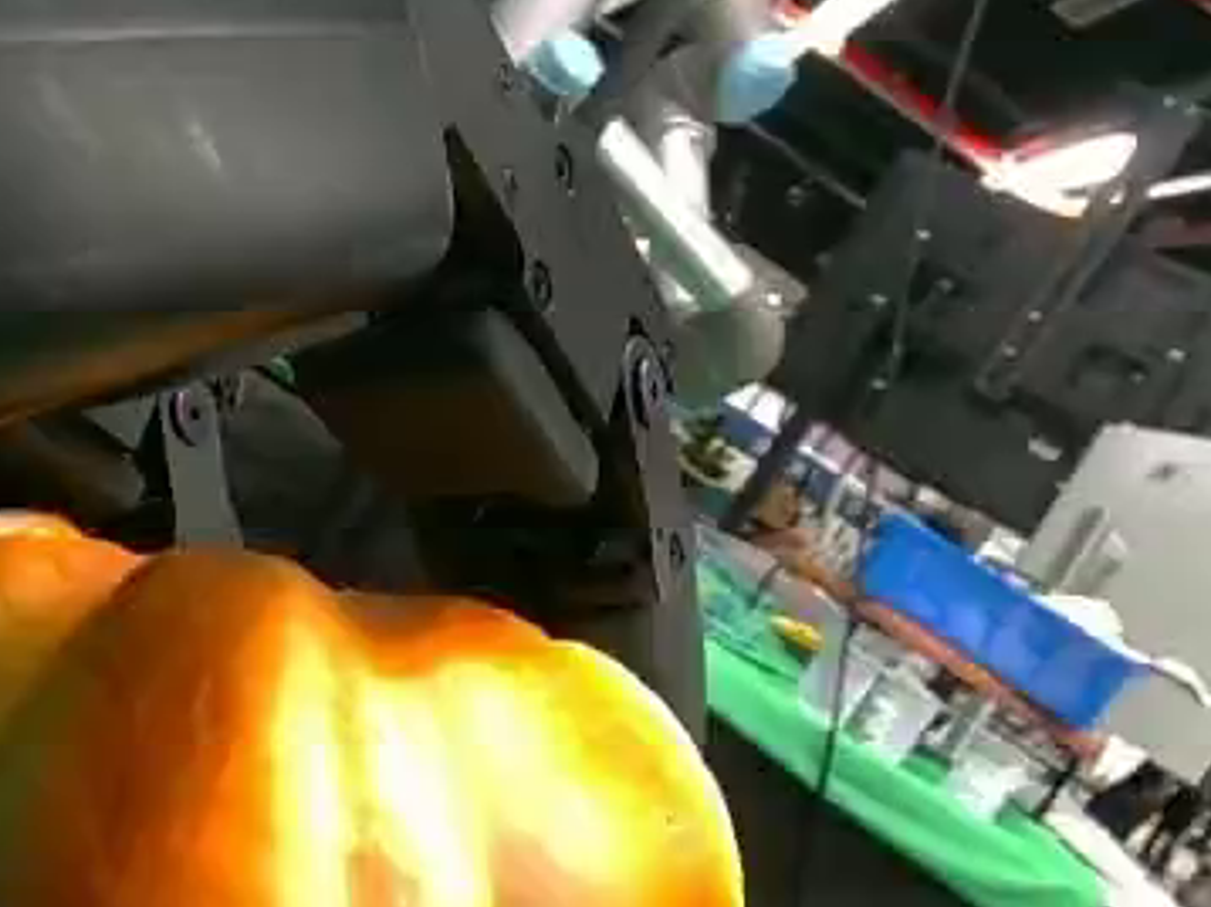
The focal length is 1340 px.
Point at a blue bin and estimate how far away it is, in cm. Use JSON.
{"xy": [921, 577], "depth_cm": 109.4}
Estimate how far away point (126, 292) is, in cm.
6.8
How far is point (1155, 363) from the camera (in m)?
2.207
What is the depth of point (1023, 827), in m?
1.067
